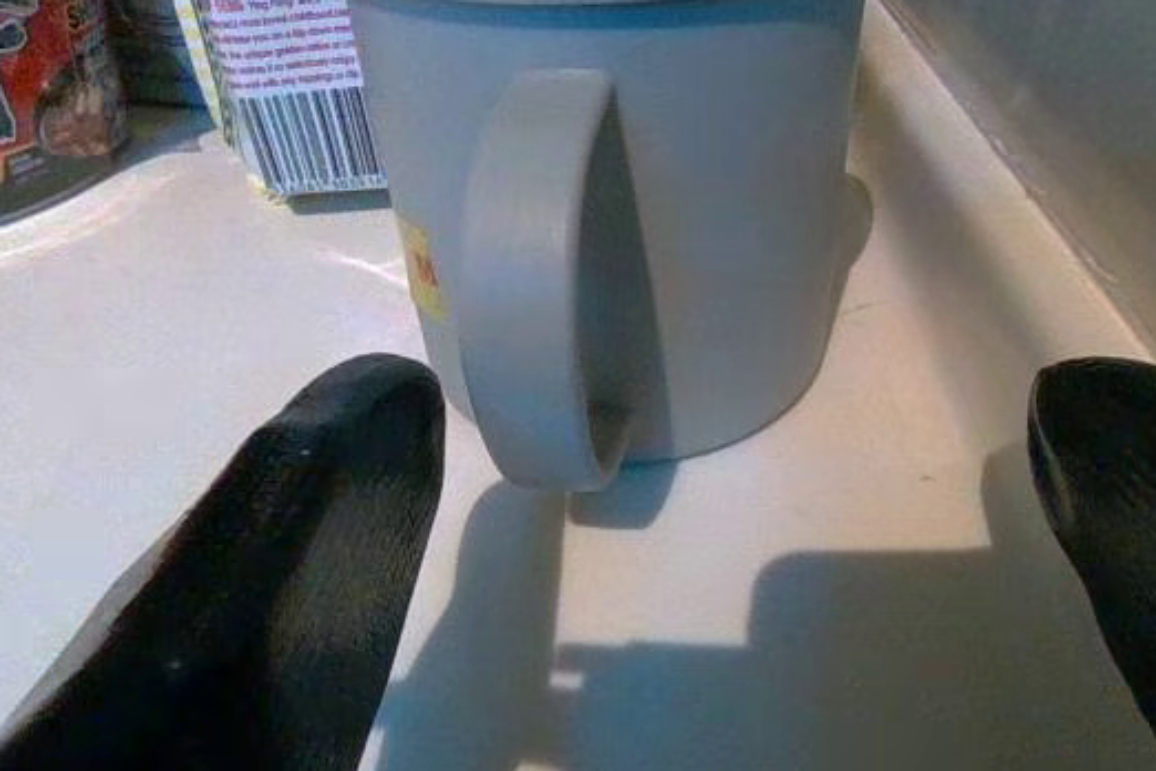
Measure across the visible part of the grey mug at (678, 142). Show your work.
Actual size: about 7.2 cm
Endpoints: (397, 220), (854, 94)
Size in pixels = sqrt((854 - 397)^2 + (220 - 94)^2) = 474 px
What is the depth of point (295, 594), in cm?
6.5
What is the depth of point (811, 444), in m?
0.147
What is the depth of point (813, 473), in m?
0.142
